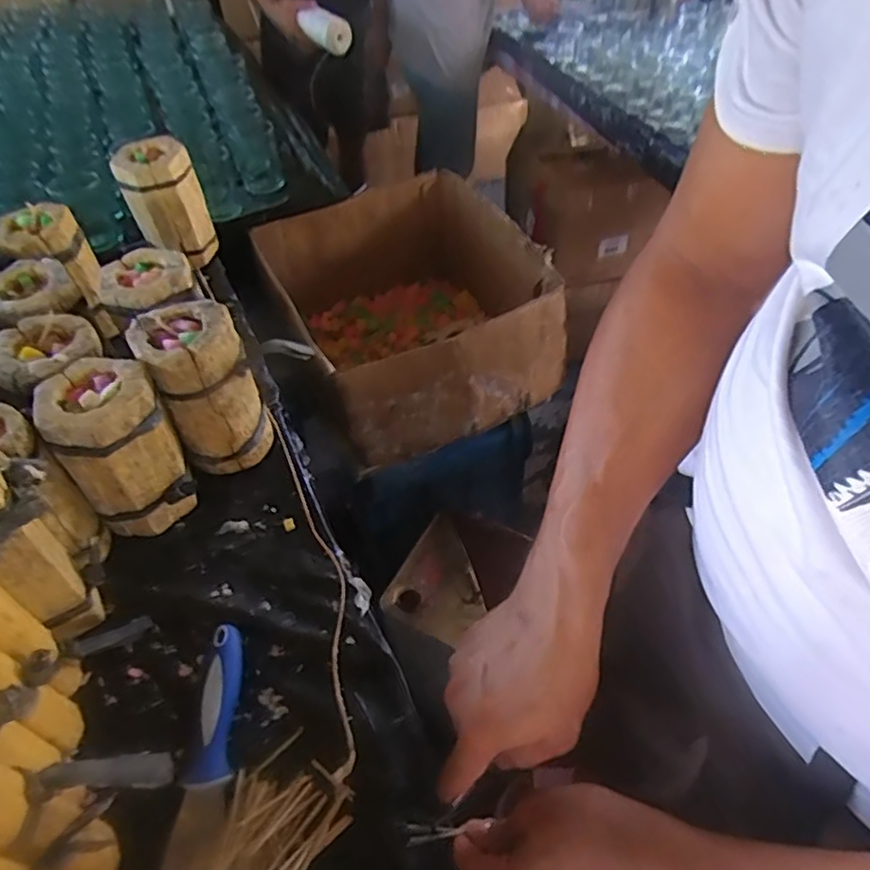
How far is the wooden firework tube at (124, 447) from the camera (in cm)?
57.8
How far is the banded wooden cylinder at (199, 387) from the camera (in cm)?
62.2
